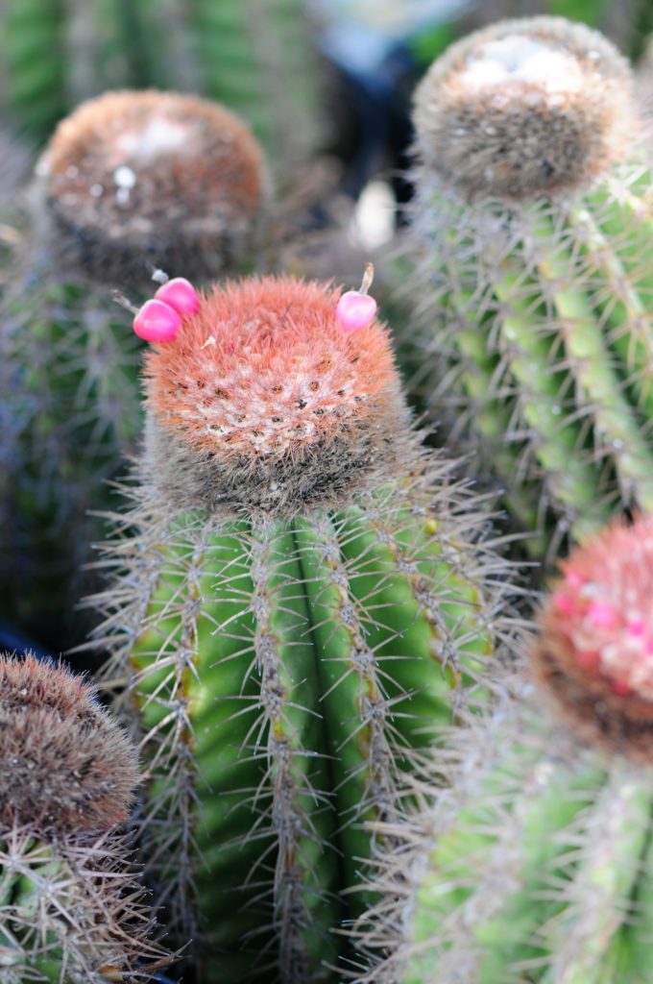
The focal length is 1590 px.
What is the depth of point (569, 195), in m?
0.584
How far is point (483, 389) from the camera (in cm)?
61.7
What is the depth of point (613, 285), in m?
0.582
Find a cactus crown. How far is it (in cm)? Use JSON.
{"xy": [272, 400], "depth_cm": 48.2}
